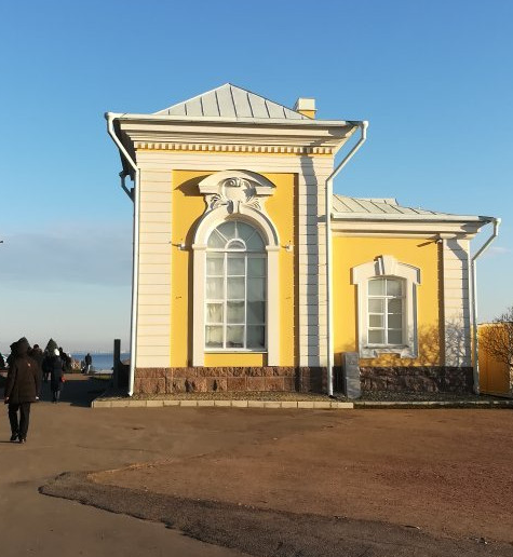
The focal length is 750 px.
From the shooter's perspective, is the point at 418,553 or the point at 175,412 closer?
the point at 418,553

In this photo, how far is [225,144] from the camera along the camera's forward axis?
16.8 metres

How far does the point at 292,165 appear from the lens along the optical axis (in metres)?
17.1

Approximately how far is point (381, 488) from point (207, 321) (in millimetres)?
9199

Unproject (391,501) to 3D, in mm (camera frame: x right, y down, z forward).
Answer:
(1320, 2179, 7295)

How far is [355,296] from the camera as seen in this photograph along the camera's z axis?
18.4 meters

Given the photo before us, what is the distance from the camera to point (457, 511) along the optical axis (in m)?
6.96

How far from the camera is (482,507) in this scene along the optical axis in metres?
7.14

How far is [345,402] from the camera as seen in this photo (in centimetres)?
1555

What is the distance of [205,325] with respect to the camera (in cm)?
1662

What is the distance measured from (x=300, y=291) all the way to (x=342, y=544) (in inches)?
441

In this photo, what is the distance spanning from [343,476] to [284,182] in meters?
9.59

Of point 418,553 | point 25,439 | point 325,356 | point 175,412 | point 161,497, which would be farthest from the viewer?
point 325,356

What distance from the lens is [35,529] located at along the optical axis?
241 inches

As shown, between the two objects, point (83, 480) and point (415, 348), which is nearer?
point (83, 480)

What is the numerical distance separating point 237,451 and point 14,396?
3.19m

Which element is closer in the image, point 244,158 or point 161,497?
point 161,497

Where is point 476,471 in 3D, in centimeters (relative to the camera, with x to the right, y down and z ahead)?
(268, 234, 907)

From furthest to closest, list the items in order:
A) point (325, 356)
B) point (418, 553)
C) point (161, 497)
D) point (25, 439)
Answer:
point (325, 356) → point (25, 439) → point (161, 497) → point (418, 553)

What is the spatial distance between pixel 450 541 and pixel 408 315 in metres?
12.9

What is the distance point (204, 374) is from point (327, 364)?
8.96 feet

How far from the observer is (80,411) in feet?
46.7

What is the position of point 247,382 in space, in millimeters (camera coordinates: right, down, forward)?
(-188, 2278, 16321)
